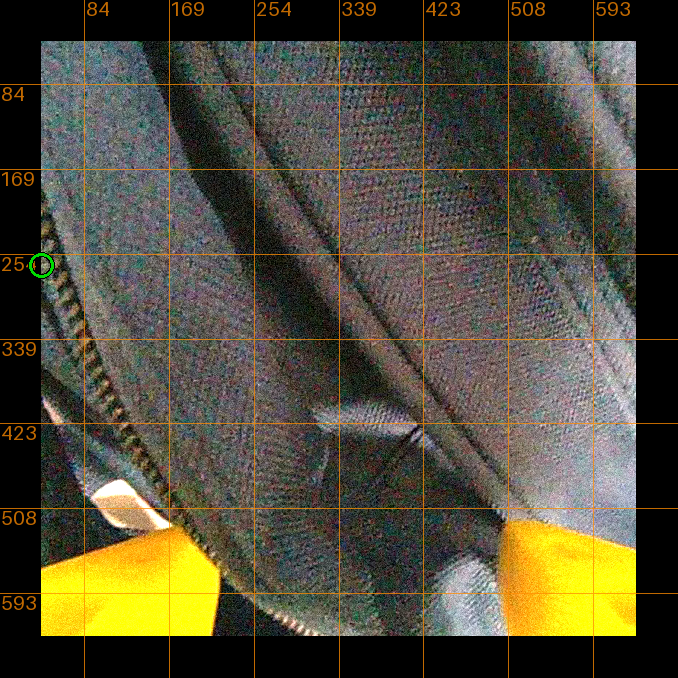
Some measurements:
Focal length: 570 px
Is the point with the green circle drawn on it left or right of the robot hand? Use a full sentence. In this image, the point with the green circle drawn on it sits on the gripper's left.
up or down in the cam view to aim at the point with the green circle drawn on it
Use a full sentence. As shown by the wrist cam, the gripper reaches the point with the green circle drawn on it in aim by moving up.
